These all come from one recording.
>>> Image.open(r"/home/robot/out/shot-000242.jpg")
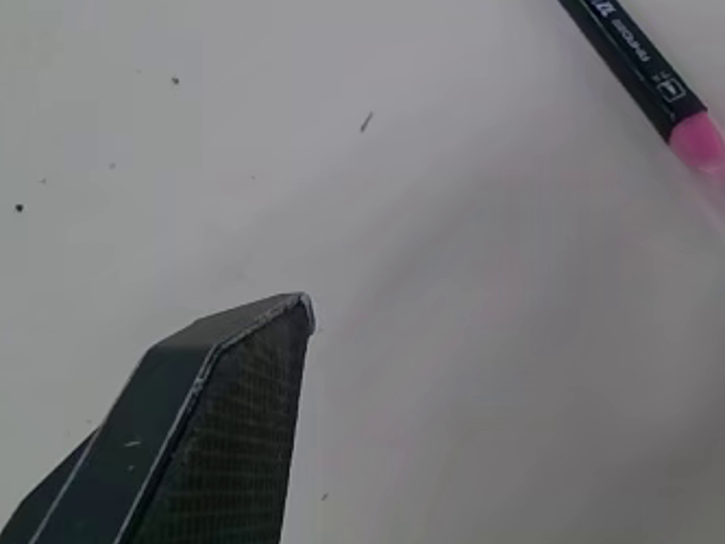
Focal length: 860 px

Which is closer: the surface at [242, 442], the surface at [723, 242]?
surface at [242, 442]
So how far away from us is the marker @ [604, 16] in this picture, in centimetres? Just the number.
17.7
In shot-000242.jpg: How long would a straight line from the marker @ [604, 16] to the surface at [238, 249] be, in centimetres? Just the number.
9.0
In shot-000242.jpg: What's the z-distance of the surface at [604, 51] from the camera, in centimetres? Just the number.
17.7
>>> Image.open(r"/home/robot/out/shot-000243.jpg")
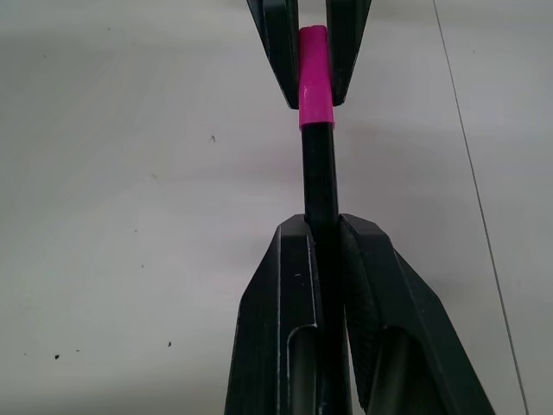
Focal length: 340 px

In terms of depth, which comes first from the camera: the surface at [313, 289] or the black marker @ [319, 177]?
surface at [313, 289]
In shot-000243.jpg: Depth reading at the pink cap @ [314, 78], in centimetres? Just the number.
10.1
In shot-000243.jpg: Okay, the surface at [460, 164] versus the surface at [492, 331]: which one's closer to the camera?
surface at [492, 331]
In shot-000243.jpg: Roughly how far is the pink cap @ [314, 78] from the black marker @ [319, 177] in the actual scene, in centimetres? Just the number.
3.1
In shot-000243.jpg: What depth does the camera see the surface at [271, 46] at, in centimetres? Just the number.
9.9
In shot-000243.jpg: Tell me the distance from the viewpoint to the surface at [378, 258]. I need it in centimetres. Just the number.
7.0
